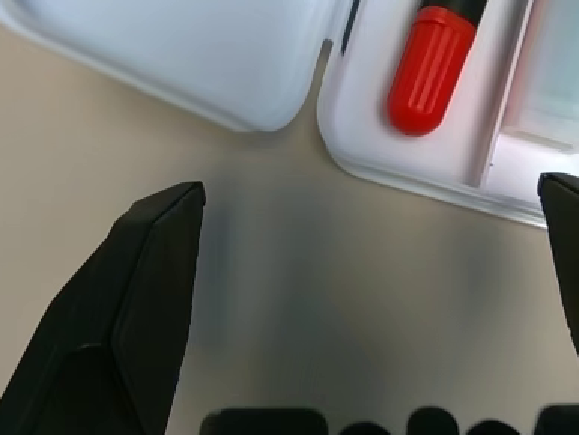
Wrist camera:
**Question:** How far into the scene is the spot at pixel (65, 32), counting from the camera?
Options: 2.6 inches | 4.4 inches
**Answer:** 4.4 inches

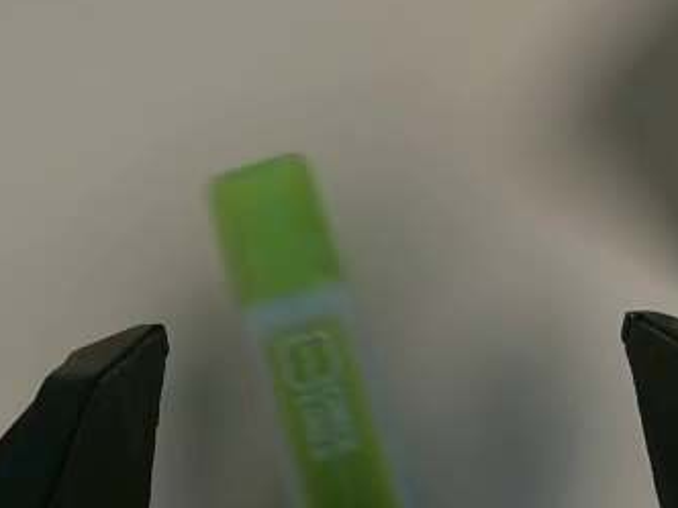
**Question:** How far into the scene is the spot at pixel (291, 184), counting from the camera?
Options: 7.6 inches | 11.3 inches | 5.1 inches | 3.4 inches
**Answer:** 7.6 inches

